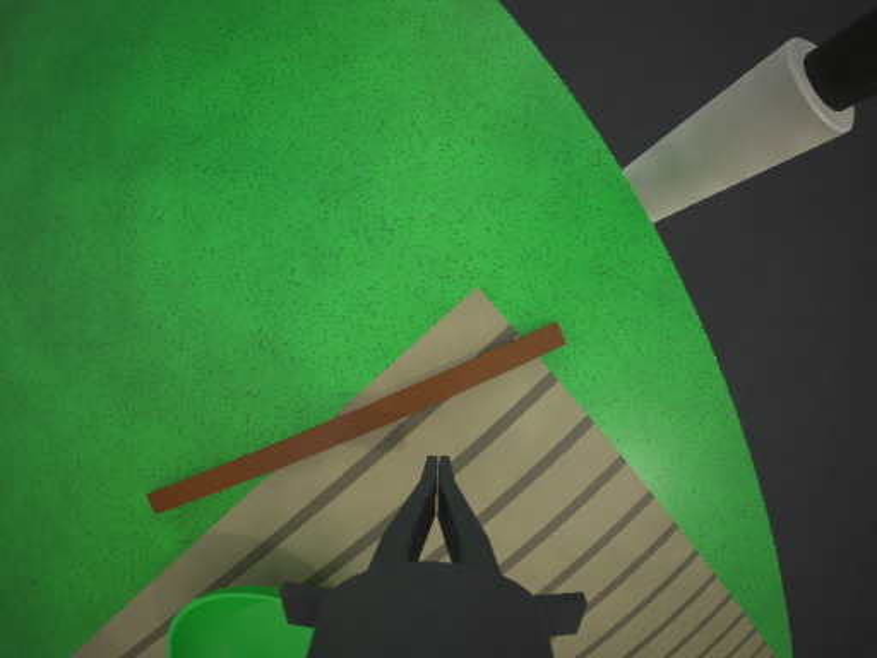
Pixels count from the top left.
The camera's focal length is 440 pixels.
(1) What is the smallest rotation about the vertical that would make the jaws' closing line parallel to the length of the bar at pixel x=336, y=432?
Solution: approx. 25 deg
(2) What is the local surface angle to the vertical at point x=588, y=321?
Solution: approx. 90 deg
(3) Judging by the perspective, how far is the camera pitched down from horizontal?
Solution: approx. 86 deg
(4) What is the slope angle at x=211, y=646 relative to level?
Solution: approx. 42 deg
